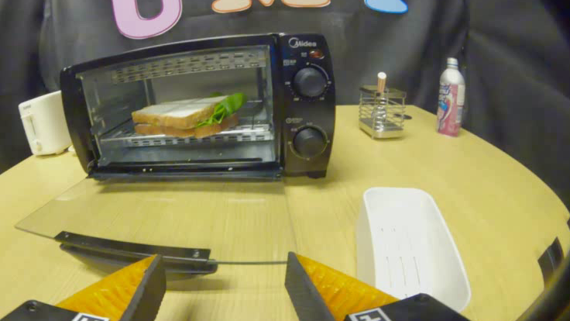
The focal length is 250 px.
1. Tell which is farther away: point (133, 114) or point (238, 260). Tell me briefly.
The farther one is point (133, 114).
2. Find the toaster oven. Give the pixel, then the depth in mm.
(200, 104), 309 millimetres
